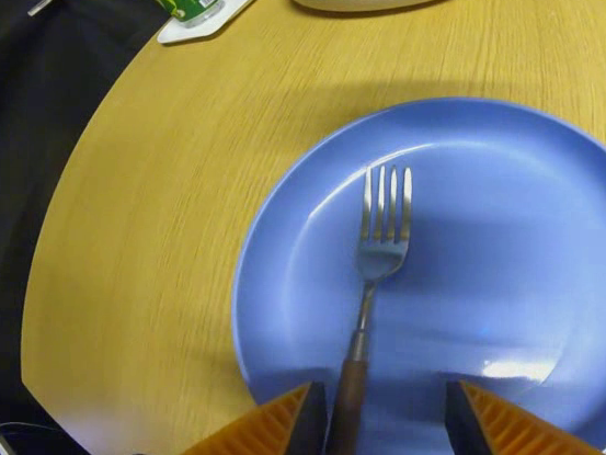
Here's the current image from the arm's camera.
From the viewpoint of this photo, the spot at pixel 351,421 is 12.5 centimeters away.
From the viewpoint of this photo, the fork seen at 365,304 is 15.3 centimeters away.
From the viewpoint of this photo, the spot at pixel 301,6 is 30.1 centimeters away.
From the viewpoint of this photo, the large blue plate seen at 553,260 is 12.8 centimeters away.
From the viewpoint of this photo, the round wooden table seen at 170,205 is 24.4 centimeters away.
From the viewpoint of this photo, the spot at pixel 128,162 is 29.2 centimeters away.
